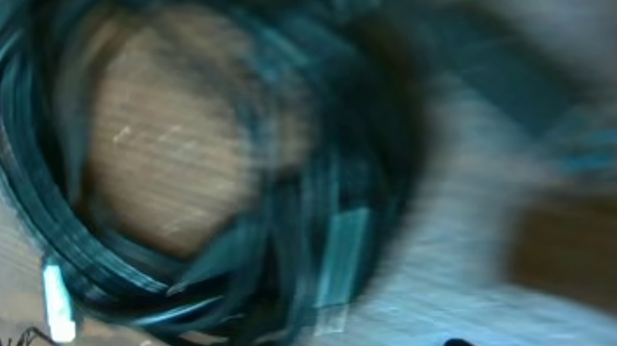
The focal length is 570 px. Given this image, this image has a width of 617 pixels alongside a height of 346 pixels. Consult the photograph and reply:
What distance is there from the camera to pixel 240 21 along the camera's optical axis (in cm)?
12.5

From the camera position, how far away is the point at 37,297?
190 mm

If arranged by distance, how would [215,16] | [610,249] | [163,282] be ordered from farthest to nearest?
[163,282] → [215,16] → [610,249]

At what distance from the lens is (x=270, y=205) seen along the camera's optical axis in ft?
0.435

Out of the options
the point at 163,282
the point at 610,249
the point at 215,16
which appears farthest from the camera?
the point at 163,282

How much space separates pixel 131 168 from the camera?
15.4 centimetres

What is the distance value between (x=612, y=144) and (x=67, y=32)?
0.126 metres

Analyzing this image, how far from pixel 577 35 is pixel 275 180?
66mm

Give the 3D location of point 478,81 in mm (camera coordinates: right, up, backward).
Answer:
(31, 17, -109)

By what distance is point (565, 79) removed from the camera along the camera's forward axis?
103 millimetres

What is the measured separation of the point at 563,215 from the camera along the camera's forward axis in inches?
4.32

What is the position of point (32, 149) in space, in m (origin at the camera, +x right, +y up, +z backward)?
(-0.077, 0.006, -0.149)

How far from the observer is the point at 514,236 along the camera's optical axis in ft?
0.375

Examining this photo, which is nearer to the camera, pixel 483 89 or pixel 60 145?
pixel 483 89

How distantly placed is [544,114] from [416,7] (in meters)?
0.030

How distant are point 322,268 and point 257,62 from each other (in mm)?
47

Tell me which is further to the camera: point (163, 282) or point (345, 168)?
point (163, 282)

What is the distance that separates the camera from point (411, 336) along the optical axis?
0.425 ft

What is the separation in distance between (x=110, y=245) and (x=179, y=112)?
1.81 inches

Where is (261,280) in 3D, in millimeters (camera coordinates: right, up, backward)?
(-11, -25, -134)

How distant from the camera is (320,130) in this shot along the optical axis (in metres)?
0.123

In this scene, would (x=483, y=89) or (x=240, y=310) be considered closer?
(x=483, y=89)

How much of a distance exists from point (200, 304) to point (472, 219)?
70 millimetres
